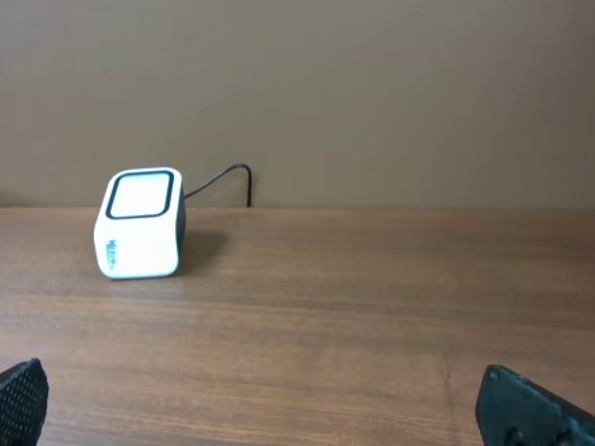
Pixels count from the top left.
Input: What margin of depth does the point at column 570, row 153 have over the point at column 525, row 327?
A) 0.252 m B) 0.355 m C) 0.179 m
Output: C) 0.179 m
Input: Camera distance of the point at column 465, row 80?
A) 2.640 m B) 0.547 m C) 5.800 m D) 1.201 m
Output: B) 0.547 m
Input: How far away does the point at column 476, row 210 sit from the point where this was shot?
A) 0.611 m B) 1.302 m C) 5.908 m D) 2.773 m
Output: A) 0.611 m
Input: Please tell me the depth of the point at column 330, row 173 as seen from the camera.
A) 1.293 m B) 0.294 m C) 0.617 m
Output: C) 0.617 m
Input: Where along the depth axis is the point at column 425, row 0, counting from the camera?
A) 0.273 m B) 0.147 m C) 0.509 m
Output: C) 0.509 m
